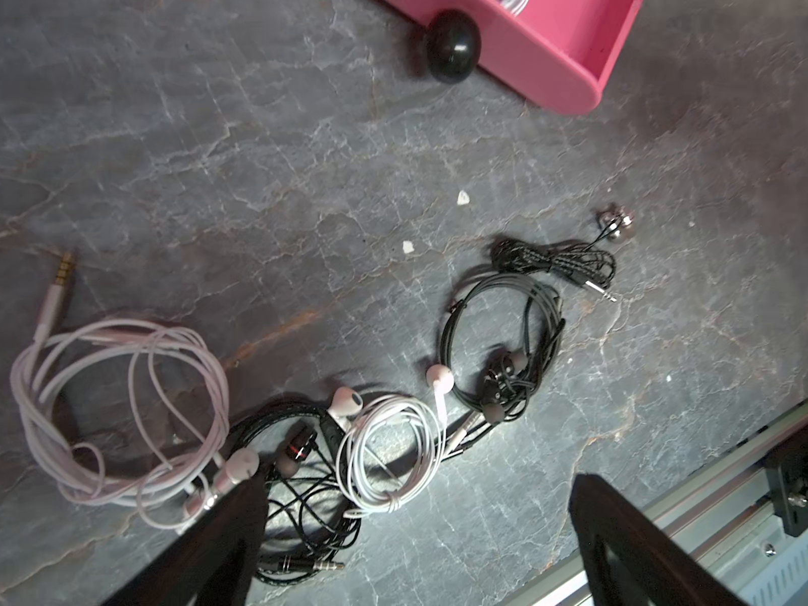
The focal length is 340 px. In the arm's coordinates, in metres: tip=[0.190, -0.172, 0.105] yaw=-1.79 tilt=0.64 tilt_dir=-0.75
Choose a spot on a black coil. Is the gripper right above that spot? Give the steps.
Black coil: pixel (502, 341)
Going straight down, the gripper lands at: (366, 423)
Gap right in the image ≈ 0.093 m
Gap up in the image ≈ 0.034 m
Image right, in the arm's axes = (cos(yaw), sin(yaw)) = (cos(-1.79), sin(-1.79)) = (-0.217, -0.976)
Image up, in the arm's axes = (-sin(yaw), cos(yaw)) = (0.976, -0.217)
Move = gap right × image right + gap up × image up = 0.093 × (-0.217, -0.976) + 0.034 × (0.976, -0.217) = (0.013, -0.098) m
Goal = tip + move = (0.190, -0.172) + (0.013, -0.098) = (0.203, -0.270) m
Length of the move = √(0.013² + (-0.098)²) = 0.099 m
Lined up (within 0.02 m)? 0.099 ≥ 0.02, so no
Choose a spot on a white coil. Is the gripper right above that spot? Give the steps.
White coil: pixel (390, 451)
Going straight down, the gripper lands at: (366, 423)
Gap right in the image ≈ 0.018 m
Gap up in the image ≈ -0.023 m
Image right, in the arm's axes = (cos(yaw), sin(yaw)) = (cos(-1.79), sin(-1.79)) = (-0.217, -0.976)
Image up, in the arm's axes = (-sin(yaw), cos(yaw)) = (0.976, -0.217)
Move = gap right × image right + gap up × image up = 0.018 × (-0.217, -0.976) + (-0.023) × (0.976, -0.217) = (-0.026, -0.013) m
Goal = tip + move = (0.190, -0.172) + (-0.026, -0.013) = (0.164, -0.185) m
Length of the move = √((-0.026)² + (-0.013)²) = 0.029 m
Lined up (within 0.02 m)? 0.029 ≥ 0.02, so no
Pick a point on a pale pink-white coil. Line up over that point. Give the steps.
Pale pink-white coil: pixel (117, 414)
Going straight down, the gripper lands at: (366, 423)
Gap right in the image ≈ -0.106 m
Gap up in the image ≈ 0.008 m
Image right, in the arm's axes = (cos(yaw), sin(yaw)) = (cos(-1.79), sin(-1.79)) = (-0.217, -0.976)
Image up, in the arm's axes = (-sin(yaw), cos(yaw)) = (0.976, -0.217)
Move = gap right × image right + gap up × image up = -0.106 × (-0.217, -0.976) + 0.008 × (0.976, -0.217) = (0.031, 0.102) m
Goal = tip + move = (0.190, -0.172) + (0.031, 0.102) = (0.221, -0.070) m
Length of the move = √(0.031² + 0.102²) = 0.107 m
Lined up already (within 0.02 m)? 0.107 ≥ 0.02, so no
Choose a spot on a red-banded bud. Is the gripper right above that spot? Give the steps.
Red-banded bud: pixel (300, 446)
Going straight down, the gripper lands at: (366, 423)
Gap right in the image ≈ -0.030 m
Gap up in the image ≈ -0.011 m
Image right, in the arm's axes = (cos(yaw), sin(yaw)) = (cos(-1.79), sin(-1.79)) = (-0.217, -0.976)
Image up, in the arm's axes = (-sin(yaw), cos(yaw)) = (0.976, -0.217)
Move = gap right × image right + gap up × image up = -0.030 × (-0.217, -0.976) + (-0.011) × (0.976, -0.217) = (-0.004, 0.032) m
Goal = tip + move = (0.190, -0.172) + (-0.004, 0.032) = (0.186, -0.140) m
Length of the move = √((-0.004)² + 0.032²) = 0.032 m
Lined up (within 0.02 m)? 0.032 ≥ 0.02, so no
